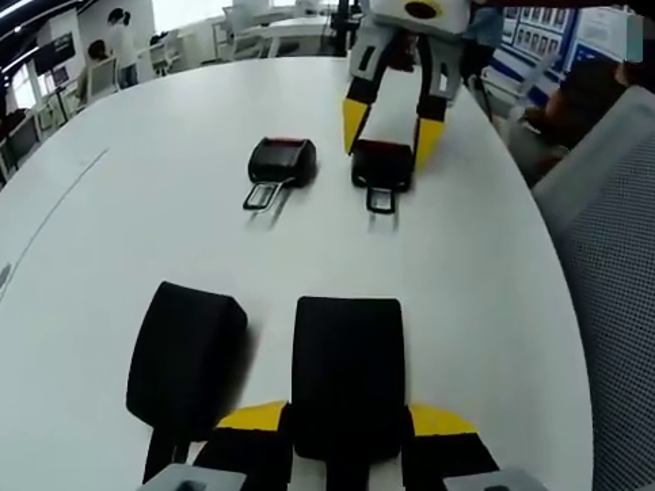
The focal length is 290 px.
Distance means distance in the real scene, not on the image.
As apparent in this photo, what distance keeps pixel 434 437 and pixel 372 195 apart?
0.18 m

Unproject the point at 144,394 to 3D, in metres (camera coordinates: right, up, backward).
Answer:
(-0.089, -0.068, -0.103)

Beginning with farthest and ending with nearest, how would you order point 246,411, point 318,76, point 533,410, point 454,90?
point 318,76 > point 454,90 > point 533,410 > point 246,411

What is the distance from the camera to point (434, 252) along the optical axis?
0.19 meters

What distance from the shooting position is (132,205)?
234 millimetres

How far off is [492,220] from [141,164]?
37.5 centimetres

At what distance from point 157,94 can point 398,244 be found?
0.62m

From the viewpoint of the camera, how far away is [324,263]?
18.3 cm

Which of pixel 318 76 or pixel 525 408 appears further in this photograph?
pixel 318 76

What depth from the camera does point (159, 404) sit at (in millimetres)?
101

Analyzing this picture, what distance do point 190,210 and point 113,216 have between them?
98 mm

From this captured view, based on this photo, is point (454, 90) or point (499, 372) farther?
point (454, 90)

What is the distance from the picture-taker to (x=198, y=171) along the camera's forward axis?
0.26 m

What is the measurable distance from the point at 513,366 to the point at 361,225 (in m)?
0.14

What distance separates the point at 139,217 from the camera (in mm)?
221

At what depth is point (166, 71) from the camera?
2614 mm

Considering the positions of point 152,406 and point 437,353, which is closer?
point 152,406

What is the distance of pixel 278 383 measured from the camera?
0.13m

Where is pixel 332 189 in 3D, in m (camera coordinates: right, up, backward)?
(0.004, 0.046, -0.232)

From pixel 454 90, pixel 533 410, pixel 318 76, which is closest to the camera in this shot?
pixel 533 410

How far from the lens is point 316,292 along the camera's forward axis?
0.557ft

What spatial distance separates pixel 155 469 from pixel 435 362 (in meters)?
0.16

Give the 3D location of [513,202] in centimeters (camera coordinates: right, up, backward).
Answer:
(17.2, 4.3, -22.5)
